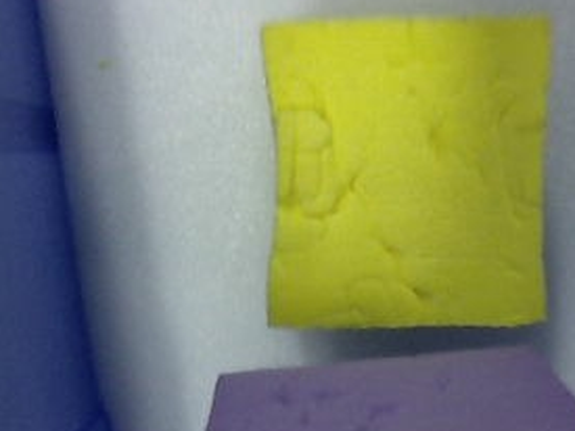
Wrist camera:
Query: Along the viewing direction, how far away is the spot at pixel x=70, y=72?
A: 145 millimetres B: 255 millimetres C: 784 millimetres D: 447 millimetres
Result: B
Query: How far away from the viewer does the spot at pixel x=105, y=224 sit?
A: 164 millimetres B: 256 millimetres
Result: B
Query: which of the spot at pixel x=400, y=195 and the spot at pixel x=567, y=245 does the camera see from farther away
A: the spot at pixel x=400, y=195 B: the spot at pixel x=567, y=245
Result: B
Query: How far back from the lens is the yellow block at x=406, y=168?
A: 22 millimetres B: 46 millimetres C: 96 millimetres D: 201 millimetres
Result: D
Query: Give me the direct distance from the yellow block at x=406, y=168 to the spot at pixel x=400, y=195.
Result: 6 millimetres.
